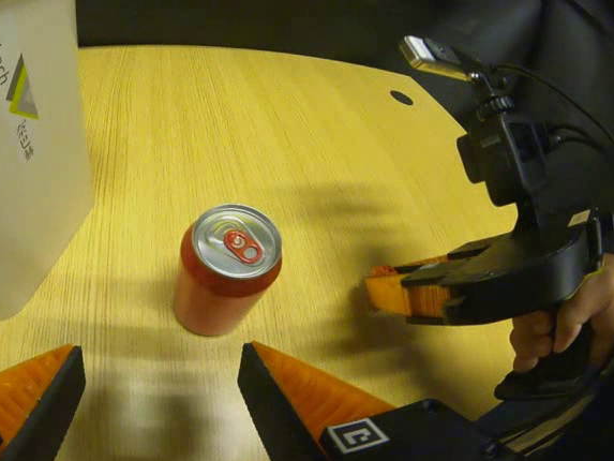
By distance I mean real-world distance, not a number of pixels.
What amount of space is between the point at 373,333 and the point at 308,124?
1.040 feet

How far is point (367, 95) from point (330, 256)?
1.350 feet

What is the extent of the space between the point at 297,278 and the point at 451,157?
42.0 cm

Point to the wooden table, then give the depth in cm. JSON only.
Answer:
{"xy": [236, 131], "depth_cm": 40.1}

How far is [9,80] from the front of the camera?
0.100 meters

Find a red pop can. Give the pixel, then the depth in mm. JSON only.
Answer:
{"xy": [225, 270], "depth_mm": 168}

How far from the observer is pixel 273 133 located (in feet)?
1.386

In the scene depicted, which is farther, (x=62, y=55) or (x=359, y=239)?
(x=359, y=239)

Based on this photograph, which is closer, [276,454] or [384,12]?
[276,454]

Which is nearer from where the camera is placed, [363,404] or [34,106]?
[363,404]

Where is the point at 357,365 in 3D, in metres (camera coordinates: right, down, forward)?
(0.052, 0.126, 0.273)

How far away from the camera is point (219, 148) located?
37.0 cm

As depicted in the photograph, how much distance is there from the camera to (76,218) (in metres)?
0.234

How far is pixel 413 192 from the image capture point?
1.468 ft

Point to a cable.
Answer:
[600,131]

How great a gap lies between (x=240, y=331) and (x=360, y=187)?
0.803 ft

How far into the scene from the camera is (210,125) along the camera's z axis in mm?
392

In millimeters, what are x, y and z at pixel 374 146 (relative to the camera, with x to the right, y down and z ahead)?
(106, -133, 486)

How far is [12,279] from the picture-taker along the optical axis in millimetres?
161

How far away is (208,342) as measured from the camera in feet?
0.778
